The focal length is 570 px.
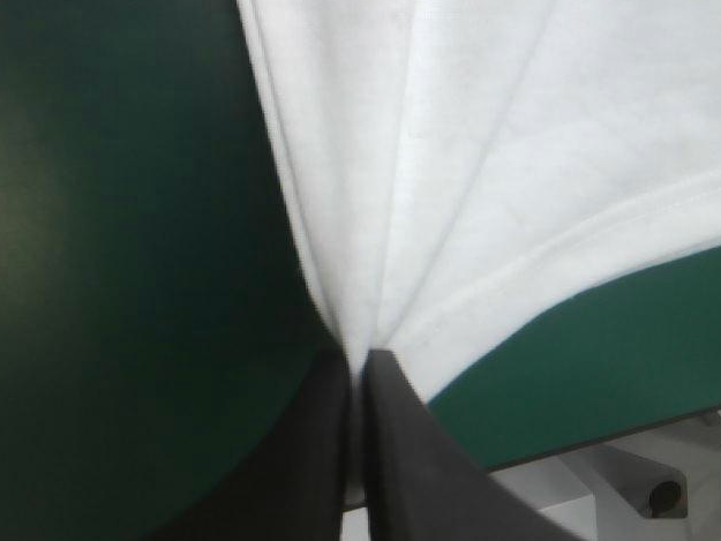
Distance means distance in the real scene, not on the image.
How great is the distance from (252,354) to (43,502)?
74mm

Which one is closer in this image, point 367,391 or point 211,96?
point 367,391

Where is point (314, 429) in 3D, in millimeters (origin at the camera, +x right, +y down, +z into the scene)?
(-7, 24, 86)

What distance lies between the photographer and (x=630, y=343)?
19.6 cm

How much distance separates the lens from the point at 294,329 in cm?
16.9

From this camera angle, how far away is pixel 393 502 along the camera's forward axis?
69 millimetres

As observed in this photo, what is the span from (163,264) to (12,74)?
0.189ft

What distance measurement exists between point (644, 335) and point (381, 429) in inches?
5.65

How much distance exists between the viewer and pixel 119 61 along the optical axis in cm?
13.5

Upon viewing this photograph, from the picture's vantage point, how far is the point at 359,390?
0.375 feet

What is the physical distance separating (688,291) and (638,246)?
0.105 ft

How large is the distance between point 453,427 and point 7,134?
6.03 inches

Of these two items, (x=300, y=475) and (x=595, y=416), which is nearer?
(x=300, y=475)

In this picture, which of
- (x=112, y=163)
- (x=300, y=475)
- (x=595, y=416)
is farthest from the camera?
(x=595, y=416)

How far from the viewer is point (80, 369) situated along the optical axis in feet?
0.524

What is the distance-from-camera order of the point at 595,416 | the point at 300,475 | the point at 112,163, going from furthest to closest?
the point at 595,416, the point at 112,163, the point at 300,475

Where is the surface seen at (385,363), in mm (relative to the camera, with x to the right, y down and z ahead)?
(5, 18, 109)

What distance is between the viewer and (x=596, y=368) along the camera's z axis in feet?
0.645

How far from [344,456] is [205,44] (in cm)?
10.2

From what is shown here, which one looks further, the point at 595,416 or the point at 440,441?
the point at 595,416

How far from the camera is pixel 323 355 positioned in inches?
4.46

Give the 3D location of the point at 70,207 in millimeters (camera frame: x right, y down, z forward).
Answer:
(-74, -16, 146)

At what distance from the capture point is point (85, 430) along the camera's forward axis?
0.543ft
